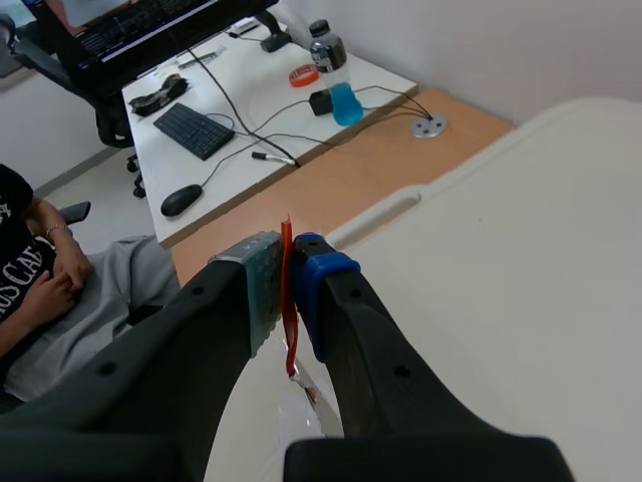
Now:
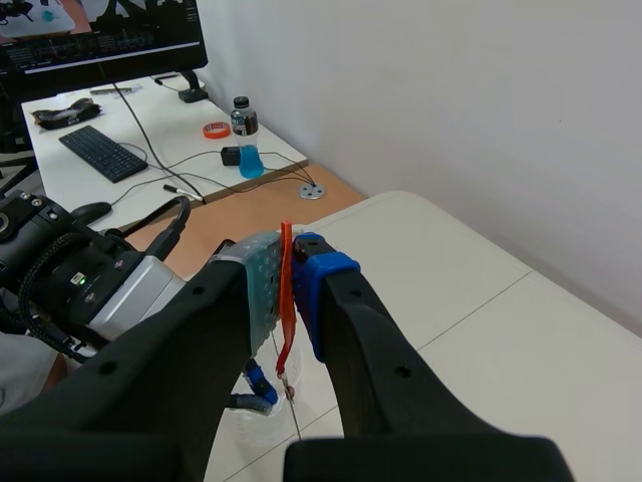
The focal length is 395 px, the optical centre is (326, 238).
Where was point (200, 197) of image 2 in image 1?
[292, 160]
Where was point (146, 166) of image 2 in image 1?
[233, 134]
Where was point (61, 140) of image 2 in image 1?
[155, 124]
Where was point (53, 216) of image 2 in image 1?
out of view
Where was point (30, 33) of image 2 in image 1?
[96, 15]
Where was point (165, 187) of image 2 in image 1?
[253, 155]
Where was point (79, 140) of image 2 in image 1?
[170, 120]
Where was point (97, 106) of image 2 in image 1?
[184, 80]
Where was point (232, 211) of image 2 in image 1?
[330, 171]
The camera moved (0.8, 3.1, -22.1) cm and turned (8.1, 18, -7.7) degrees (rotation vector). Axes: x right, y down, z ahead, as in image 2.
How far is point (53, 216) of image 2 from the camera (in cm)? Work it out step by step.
In image 1: out of view, so can't triangulate
Depth ~ 26.8 cm
